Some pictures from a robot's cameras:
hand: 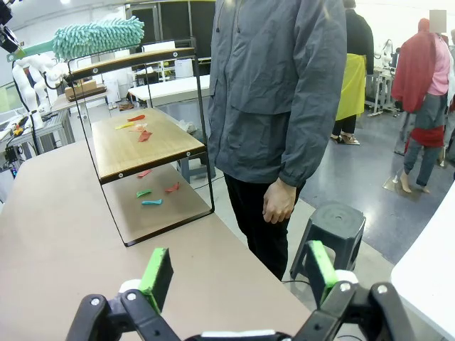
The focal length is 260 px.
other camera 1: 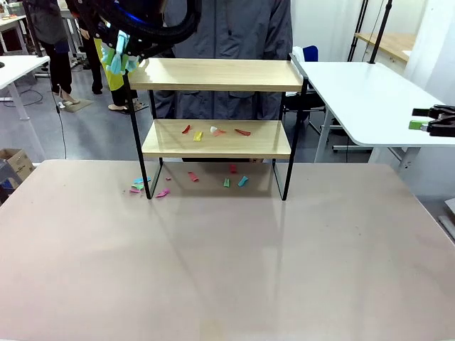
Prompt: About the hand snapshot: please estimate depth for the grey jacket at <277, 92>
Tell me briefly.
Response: 57.4cm, roughly.

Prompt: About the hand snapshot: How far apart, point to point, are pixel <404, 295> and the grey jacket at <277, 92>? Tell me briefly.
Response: Around 50.3cm, point to point.

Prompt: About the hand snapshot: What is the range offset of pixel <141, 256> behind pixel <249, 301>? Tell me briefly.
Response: By about 9.2cm.

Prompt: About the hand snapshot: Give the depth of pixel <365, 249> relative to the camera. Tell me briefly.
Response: Estimated at 140.4cm.

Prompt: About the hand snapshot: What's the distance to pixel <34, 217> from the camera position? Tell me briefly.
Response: The camera is 56.6cm from pixel <34, 217>.

